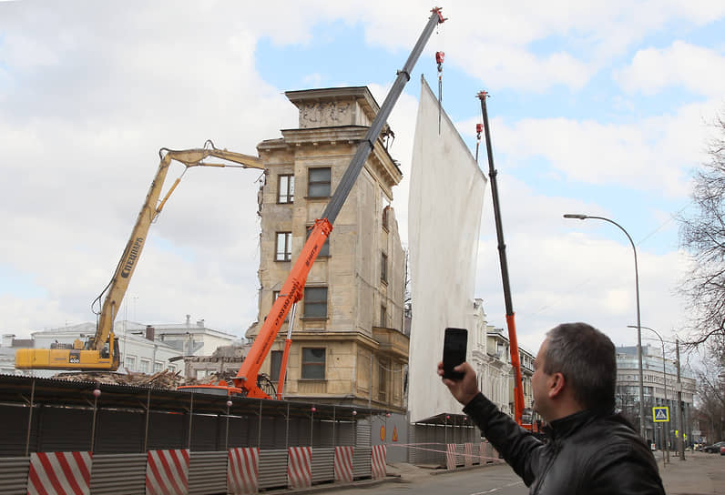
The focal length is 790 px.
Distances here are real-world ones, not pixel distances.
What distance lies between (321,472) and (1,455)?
41.3ft

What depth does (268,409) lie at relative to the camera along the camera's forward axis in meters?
23.8

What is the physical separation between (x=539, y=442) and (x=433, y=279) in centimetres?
682

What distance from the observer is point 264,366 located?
4362cm

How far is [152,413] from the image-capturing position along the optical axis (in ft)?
61.7

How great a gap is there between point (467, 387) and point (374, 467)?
2785 centimetres

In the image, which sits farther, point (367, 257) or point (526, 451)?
point (367, 257)

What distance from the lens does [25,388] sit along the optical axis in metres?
14.3

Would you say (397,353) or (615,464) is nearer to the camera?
(615,464)

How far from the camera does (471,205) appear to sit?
453 inches

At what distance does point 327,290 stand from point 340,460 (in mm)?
17363

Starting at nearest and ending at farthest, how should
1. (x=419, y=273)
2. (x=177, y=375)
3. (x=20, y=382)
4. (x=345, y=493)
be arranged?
(x=419, y=273) → (x=20, y=382) → (x=345, y=493) → (x=177, y=375)

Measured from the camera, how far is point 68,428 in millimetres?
16344

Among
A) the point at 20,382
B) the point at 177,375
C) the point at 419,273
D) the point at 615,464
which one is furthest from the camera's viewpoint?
the point at 177,375

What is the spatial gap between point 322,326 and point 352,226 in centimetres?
573

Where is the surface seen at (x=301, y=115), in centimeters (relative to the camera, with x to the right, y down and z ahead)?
(-348, -762, 4531)

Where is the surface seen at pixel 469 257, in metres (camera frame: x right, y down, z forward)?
(1.55, 0.14, 11.43)

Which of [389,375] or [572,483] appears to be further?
[389,375]

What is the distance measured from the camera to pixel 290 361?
43156mm

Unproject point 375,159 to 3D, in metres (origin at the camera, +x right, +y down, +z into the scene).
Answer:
(0.77, -5.13, 46.03)

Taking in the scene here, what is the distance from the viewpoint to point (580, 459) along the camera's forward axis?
90.1 inches

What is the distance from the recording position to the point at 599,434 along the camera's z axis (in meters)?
2.33

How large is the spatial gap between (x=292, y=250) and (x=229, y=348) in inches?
420
